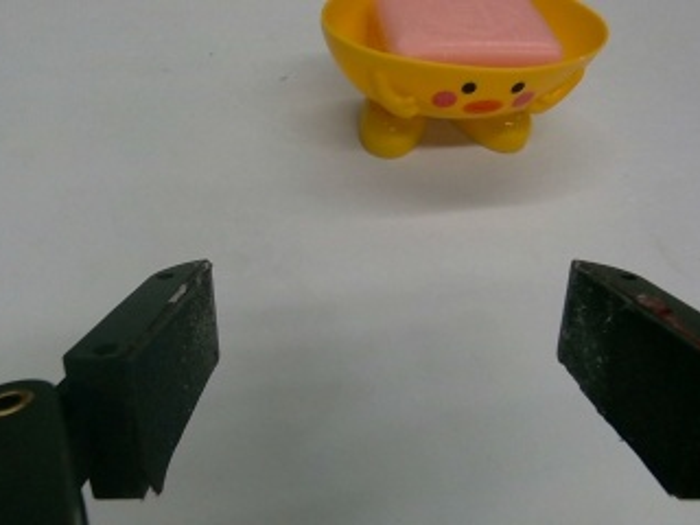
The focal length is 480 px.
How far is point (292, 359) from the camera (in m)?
0.170
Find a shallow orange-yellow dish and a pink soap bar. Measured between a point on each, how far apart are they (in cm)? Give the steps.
Shallow orange-yellow dish: at (484, 97), depth ≈ 19.2 cm
Pink soap bar: at (453, 31), depth ≈ 19.5 cm
Offset in the image plane ≈ 3.1 cm
Depth offset = 19.5 - 19.2 = 0.3 cm
Total distance = √(offset in the image plane² + depth offset²) = √(3.1² + 0.3²) = 3.1 cm
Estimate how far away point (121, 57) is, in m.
0.252
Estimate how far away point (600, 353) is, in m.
0.086
